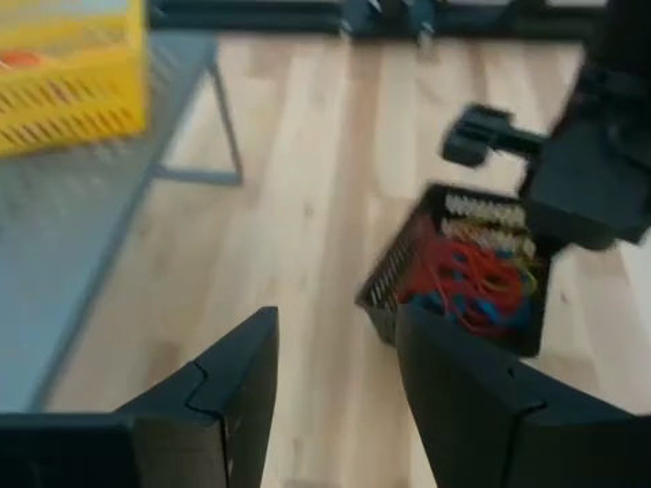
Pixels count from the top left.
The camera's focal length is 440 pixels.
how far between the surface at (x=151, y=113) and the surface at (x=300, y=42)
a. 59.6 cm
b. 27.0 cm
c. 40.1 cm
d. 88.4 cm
c
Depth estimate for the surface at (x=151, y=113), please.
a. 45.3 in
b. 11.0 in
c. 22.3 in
b
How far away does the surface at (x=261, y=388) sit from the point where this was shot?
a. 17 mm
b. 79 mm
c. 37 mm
b
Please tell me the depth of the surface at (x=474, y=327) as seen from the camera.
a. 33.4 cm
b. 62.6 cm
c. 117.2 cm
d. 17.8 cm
a
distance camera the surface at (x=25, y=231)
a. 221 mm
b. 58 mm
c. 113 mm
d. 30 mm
a
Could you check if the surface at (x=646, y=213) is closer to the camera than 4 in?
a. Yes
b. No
b
